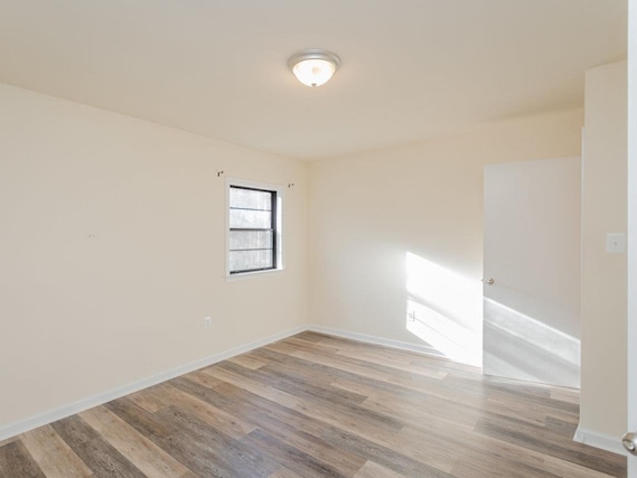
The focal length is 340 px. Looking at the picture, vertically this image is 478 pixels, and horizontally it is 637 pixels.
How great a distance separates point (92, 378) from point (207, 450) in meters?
1.33

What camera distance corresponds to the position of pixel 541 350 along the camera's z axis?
3.29 m

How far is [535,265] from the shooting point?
329 centimetres

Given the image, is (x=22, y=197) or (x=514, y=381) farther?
(x=514, y=381)

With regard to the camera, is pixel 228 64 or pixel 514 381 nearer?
pixel 228 64

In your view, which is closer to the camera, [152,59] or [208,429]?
[152,59]

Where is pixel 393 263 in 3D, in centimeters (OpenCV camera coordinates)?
(95, 31, 439)

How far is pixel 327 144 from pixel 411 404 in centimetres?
293

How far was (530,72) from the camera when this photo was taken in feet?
7.91

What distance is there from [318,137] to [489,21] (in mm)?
2200

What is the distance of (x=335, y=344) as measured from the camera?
4.49 metres

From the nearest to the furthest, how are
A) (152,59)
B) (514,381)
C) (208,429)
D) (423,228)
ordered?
1. (152,59)
2. (208,429)
3. (514,381)
4. (423,228)

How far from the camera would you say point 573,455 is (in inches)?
89.7

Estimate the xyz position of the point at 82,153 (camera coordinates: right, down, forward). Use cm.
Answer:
(-197, -71, 275)

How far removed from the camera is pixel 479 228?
376 centimetres

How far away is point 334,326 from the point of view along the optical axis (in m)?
4.91

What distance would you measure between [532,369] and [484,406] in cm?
81

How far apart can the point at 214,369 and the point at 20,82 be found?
2989 mm

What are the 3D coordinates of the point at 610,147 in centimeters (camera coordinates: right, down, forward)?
(191, -60, 232)

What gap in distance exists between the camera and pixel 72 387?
2687 mm

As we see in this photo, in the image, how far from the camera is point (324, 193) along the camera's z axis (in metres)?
5.00

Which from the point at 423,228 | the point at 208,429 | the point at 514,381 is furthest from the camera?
the point at 423,228

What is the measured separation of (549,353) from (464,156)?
212 cm
